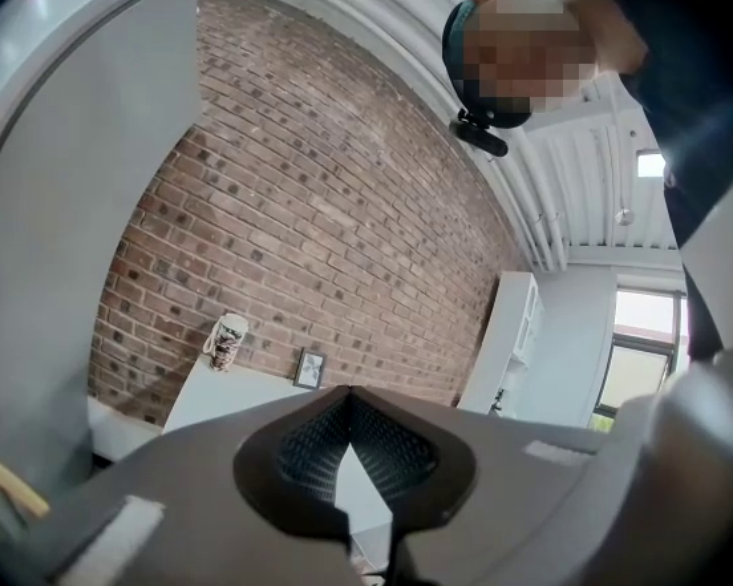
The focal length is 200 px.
**Question:** Can you measure the red brick wall at pixel <318, 223> to the spot at pixel <484, 392>? Use m. Roughly is fine. Digits only.
**Answer:** 1.55

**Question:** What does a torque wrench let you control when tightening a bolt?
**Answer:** How much torque is applied

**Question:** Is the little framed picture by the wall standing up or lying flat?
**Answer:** Standing up

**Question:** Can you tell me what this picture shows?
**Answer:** A wide-angle view from a gripper's camera shows a room with a brick wall, white furniture, a patterned cup and a small picture frame, with a person whose face is pixelated leaning in at the top right.

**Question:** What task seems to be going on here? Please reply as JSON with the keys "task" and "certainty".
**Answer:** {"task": "unclear; a person is leaning in close to the gripper, perhaps handling or setting it up", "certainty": "low"}

